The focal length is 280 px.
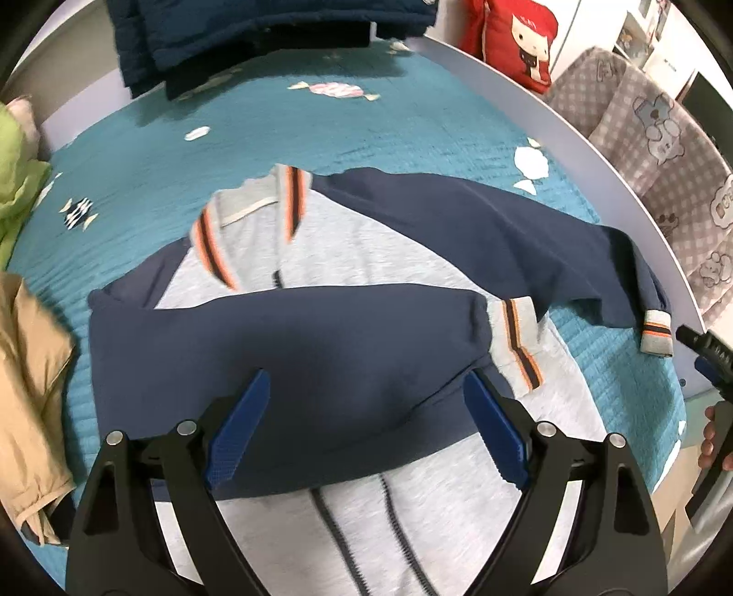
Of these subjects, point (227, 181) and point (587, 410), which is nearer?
point (587, 410)

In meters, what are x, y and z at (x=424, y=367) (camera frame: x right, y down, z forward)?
(0.044, 0.054, 0.207)

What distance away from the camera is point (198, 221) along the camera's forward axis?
24.8cm

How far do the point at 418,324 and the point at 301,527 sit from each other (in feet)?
0.606

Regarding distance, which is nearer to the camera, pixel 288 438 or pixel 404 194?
pixel 288 438

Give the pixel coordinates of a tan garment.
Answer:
[32, 380]

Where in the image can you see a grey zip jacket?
(347, 256)

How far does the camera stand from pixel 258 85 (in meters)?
0.421

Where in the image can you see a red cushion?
[512,36]

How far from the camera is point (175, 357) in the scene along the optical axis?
0.197 m

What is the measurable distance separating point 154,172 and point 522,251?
1.614 feet

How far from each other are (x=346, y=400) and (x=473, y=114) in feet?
1.648

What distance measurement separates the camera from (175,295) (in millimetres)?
221

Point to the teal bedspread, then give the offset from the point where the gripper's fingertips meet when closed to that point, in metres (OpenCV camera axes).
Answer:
[257, 133], offset (-0.159, -0.270, 0.207)

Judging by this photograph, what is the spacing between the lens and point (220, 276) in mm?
230

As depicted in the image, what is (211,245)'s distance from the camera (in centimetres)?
24.0

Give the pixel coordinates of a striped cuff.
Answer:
[656, 333]

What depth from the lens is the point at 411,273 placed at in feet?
0.810

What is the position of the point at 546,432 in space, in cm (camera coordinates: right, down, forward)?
(5.5, 4.2, 6.6)

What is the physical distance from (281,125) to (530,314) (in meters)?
0.405

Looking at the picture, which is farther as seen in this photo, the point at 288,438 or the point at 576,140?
the point at 576,140

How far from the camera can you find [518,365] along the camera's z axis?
0.210 m
